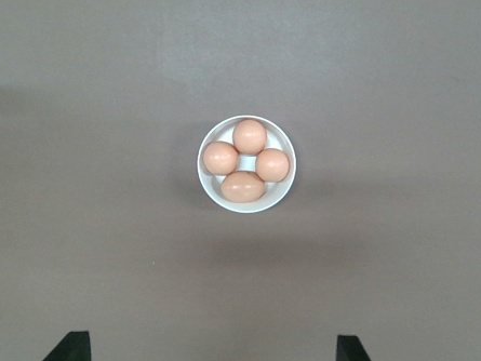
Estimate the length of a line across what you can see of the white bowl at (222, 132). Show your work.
Physical size ≈ 12.0 cm
Edges: (197, 164), (295, 164)
Size in pixels = 295 - 197 = 98 px
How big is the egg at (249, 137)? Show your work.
Physical size ≈ 4.1 cm
Edges: (249, 119), (249, 154)
Size in pixels = 154 - 119 = 35 px
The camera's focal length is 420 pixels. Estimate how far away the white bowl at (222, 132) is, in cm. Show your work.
Distance = focal length · physical size / size in pixels = 420 · 12.0 / 98 = 51.4 cm
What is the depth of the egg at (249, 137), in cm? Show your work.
Distance = focal length · physical size / size in pixels = 420 · 4.1 / 35 = 49.2 cm
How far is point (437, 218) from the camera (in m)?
0.56
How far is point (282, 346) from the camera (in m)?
0.61
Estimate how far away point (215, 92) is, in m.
0.54
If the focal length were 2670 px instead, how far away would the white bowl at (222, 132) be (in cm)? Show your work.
Distance = focal length · physical size / size in pixels = 2670 · 12.0 / 98 = 326.9 cm
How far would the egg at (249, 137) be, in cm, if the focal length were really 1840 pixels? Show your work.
Distance = focal length · physical size / size in pixels = 1840 · 4.1 / 35 = 215.5 cm
